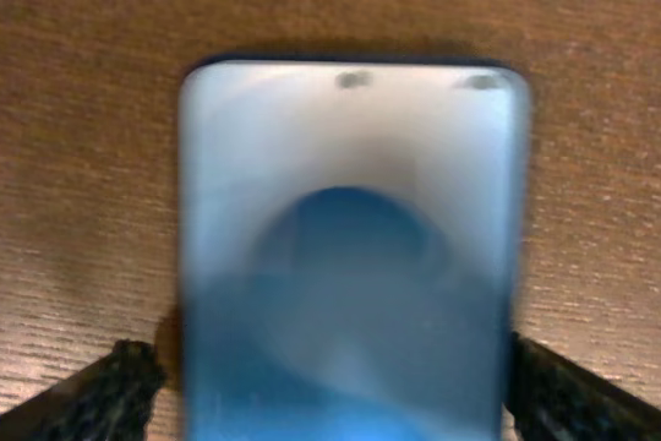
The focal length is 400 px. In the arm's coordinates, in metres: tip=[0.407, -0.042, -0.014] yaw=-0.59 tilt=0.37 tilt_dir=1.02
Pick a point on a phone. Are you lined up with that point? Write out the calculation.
Phone: pixel (351, 154)
Where the gripper would land: (331, 355)
Offset right in the image ≈ 0.004 m
Offset up in the image ≈ 0.050 m
Image right, in the arm's axes = (cos(yaw), sin(yaw)) = (cos(-0.59), sin(-0.59)) = (0.831, -0.556)
Image up, in the arm's axes = (-sin(yaw), cos(yaw)) = (0.556, 0.831)
Move = offset right × image right + offset up × image up = 0.004 × (0.831, -0.556) + 0.050 × (0.556, 0.831) = (0.031, 0.039) m
New position = tip + move = (0.407, -0.042) + (0.031, 0.039) = (0.438, -0.003) m
Distance to move = √(0.031² + 0.039²) = 0.050 m
Lined up (within 0.02 m)? 0.050 ≥ 0.02, so no
